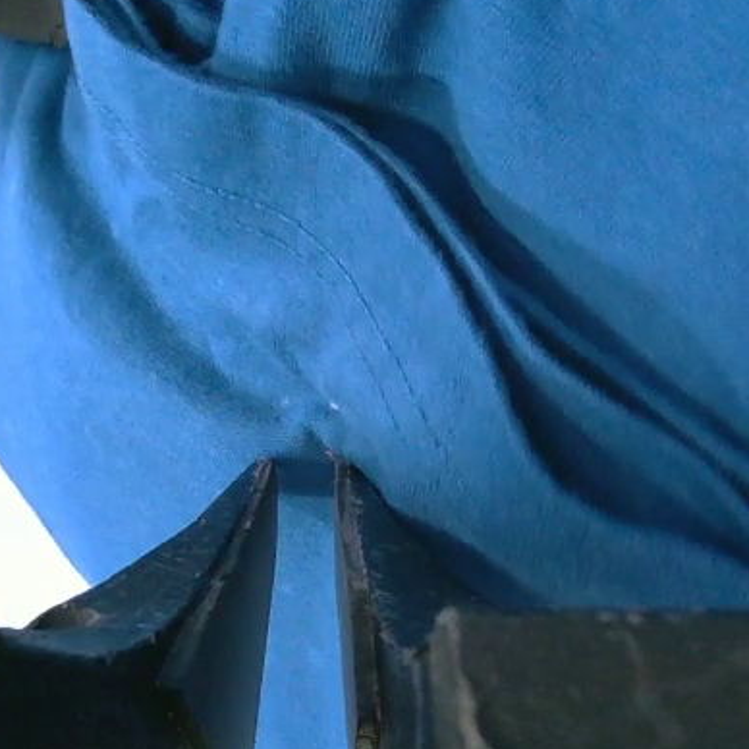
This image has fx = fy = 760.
In which lateral direction, left or right, does the navy cloth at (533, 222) sit relative to the gripper?
(a) left (b) right
b
Where along the depth axis is the navy cloth, counting from the camera?
(a) 5.1 centimetres (b) 10.0 centimetres
b
